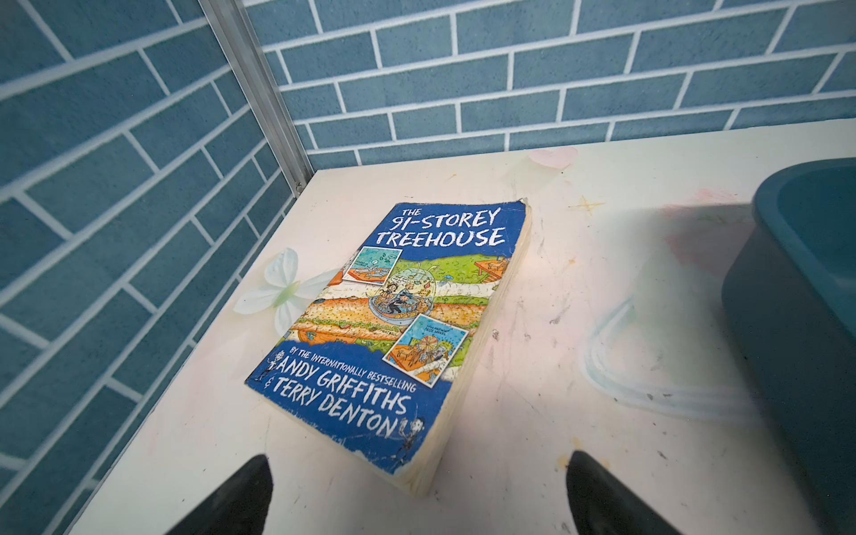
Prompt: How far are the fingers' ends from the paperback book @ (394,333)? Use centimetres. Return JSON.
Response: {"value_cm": 10.0}

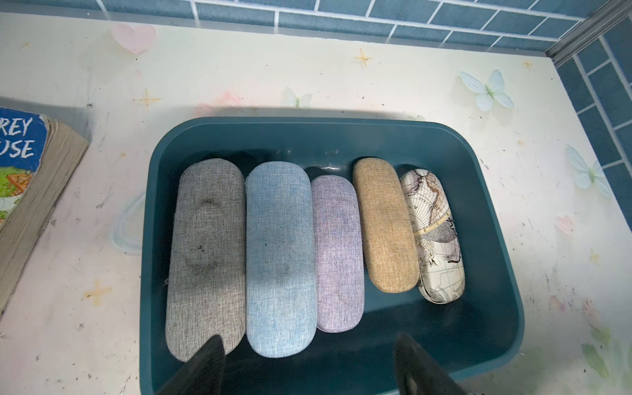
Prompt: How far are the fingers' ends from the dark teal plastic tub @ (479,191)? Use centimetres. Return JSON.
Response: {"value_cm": 26.1}

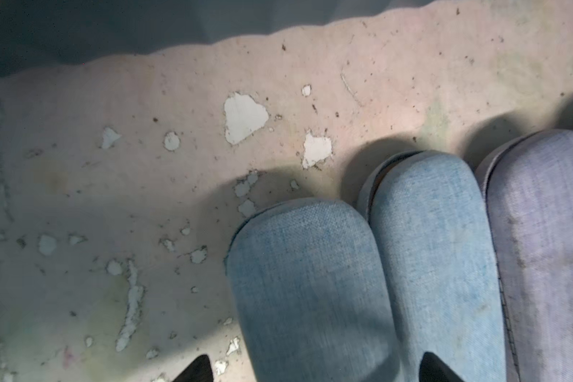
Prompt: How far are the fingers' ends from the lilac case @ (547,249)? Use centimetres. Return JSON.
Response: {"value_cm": 11.5}

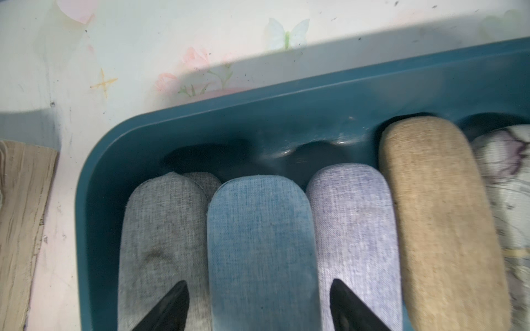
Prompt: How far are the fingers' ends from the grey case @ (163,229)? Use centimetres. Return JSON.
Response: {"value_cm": 6.2}

